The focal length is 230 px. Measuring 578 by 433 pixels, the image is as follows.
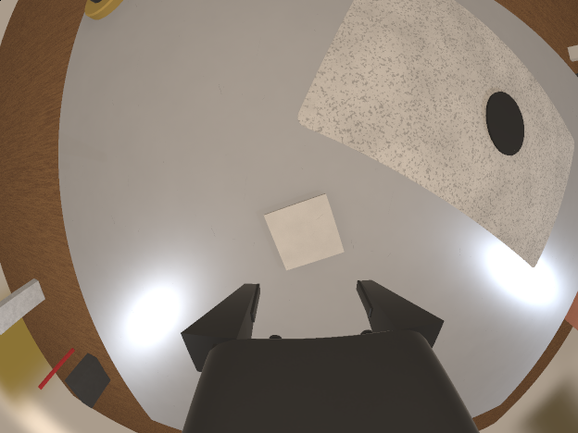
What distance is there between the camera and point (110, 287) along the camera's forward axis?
0.926ft

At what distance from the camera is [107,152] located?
22.9 centimetres

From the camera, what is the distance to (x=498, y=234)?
23.4 cm

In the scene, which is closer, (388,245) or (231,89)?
(231,89)

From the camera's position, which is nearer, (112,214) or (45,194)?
(112,214)

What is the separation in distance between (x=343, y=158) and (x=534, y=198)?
337 mm

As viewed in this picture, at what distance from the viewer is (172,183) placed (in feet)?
0.777

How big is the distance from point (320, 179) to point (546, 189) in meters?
0.402

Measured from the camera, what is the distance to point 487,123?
0.644ft

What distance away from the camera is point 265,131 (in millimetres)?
220

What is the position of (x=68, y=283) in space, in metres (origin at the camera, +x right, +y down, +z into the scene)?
(-1.844, 0.528, 1.229)

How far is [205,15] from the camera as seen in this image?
0.604 ft

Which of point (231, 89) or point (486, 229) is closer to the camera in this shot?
point (231, 89)

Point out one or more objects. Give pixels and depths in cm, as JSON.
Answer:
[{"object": "tile", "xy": [305, 231], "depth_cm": 24.1}, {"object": "coaster", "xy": [505, 123], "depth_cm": 19.1}]

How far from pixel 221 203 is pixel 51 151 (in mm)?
1819

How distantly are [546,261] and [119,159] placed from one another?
0.741 metres

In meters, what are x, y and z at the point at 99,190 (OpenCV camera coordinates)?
(-0.261, -0.039, 0.242)

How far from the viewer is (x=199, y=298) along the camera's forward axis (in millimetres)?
274
